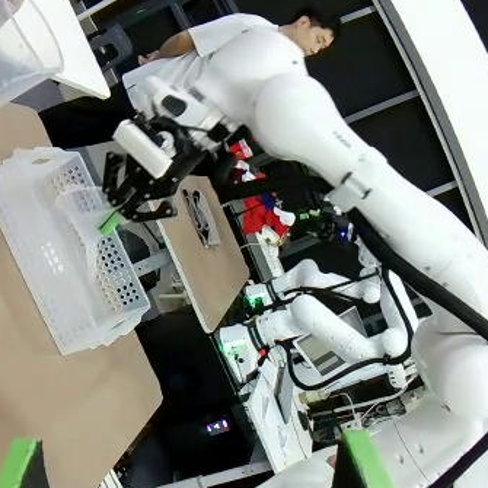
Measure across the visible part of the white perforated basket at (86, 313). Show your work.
True size ≈ 29.2 cm
Opposite edges: (25, 150), (113, 342)
Apparent size = √((113 − 25)² + (342 − 150)²) = 211 px
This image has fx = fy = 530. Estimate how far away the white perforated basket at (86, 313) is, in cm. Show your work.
Distance = focal length × true size / apparent size = 530 × 29.2 / 211 = 73.3 cm
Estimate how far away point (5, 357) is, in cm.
58.8
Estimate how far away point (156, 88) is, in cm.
59.7
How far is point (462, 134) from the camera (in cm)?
415.5
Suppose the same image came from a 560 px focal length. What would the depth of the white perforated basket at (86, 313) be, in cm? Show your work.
Distance = focal length × true size / apparent size = 560 × 29.2 / 211 = 77.5 cm
